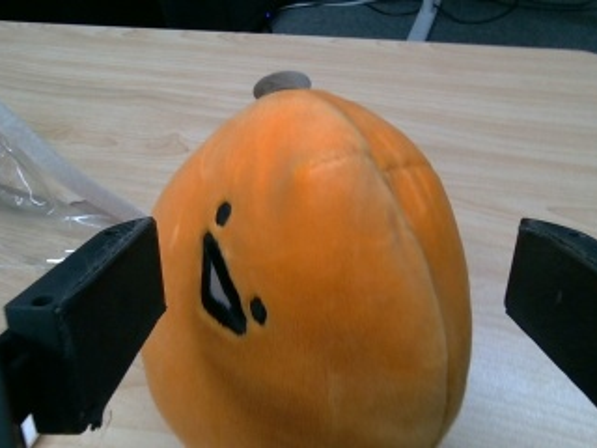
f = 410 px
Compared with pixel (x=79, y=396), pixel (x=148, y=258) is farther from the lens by 23 millimeters.
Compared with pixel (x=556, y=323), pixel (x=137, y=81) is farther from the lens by 302 millimeters.
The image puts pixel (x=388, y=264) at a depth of 81 millimeters.
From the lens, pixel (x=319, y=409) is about 87 millimeters away.
